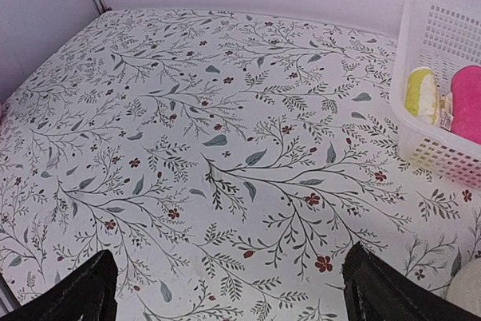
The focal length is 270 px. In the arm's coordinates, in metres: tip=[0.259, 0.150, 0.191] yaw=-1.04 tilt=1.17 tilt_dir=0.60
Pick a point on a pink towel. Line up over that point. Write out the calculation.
Pink towel: pixel (463, 117)
Going straight down, the gripper lands at: (263, 302)
Offset right in the picture ~ 0.269 m
Offset up in the picture ~ 0.140 m
Picture right, in the arm's axes = (cos(yaw), sin(yaw)) = (cos(-1.04), sin(-1.04)) = (0.506, -0.862)
Picture up, in the arm's axes = (-sin(yaw), cos(yaw)) = (0.862, 0.506)
Move = offset right * picture right + offset up * picture up = 0.269 * (0.506, -0.862) + 0.140 * (0.862, 0.506) = (0.257, -0.161) m
Target = tip + move = (0.259, 0.150) + (0.257, -0.161) = (0.516, -0.011) m
Distance to move = sqrt(0.257**2 + (-0.161)**2) = 0.303 m
Lined up before moving (within 0.02 m)? 0.303 >= 0.02, so no
